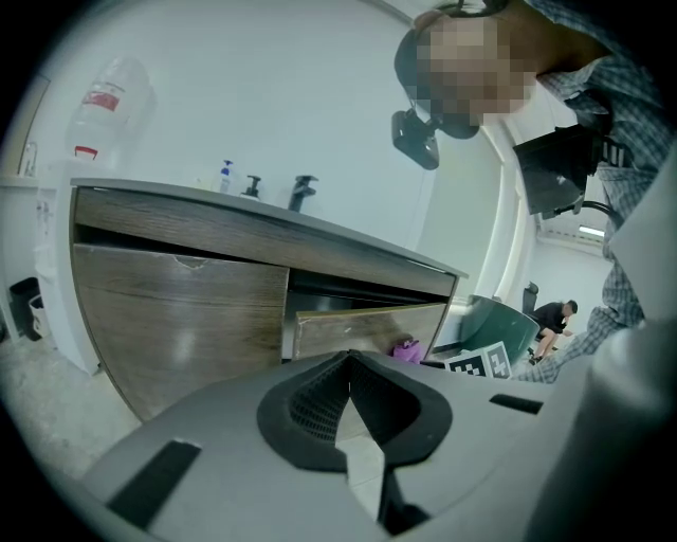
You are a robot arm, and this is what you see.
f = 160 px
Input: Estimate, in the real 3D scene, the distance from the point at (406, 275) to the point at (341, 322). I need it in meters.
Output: 0.149 meters
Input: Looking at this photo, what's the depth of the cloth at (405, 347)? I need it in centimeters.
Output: 29.3 centimeters
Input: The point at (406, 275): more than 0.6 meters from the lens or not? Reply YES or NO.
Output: NO
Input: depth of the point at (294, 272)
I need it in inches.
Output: 9.0 inches
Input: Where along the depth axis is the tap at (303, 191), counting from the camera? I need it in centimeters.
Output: 48.2 centimeters
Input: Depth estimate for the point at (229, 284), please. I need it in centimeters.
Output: 17.7 centimeters
